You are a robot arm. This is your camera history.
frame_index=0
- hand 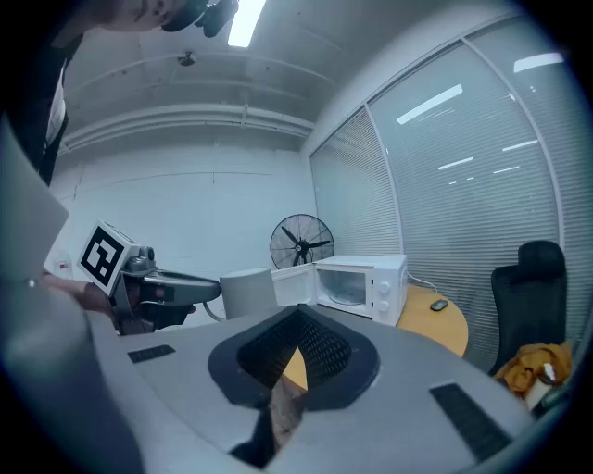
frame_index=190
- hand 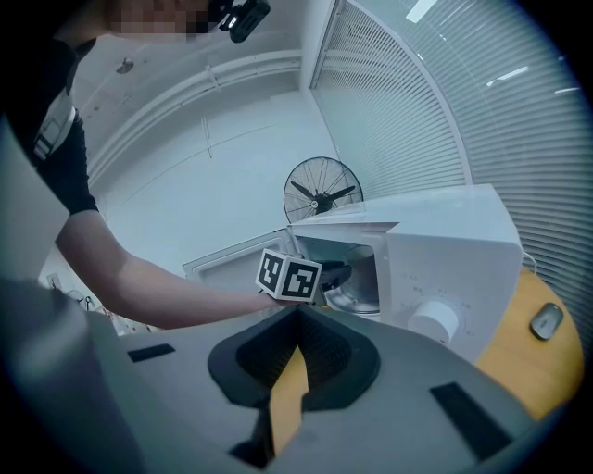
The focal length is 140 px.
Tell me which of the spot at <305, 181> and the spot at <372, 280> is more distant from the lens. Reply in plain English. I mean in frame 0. Checking the spot at <305, 181> against the spot at <372, 280>, the farther from the camera turns out to be the spot at <305, 181>.
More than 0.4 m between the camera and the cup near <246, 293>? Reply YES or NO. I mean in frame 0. NO
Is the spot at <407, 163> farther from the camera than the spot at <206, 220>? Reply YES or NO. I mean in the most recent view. NO
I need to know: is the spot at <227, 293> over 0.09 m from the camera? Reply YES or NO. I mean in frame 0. YES
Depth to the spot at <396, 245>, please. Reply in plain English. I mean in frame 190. Seen from the camera, the spot at <396, 245> lies at a depth of 0.100 m.
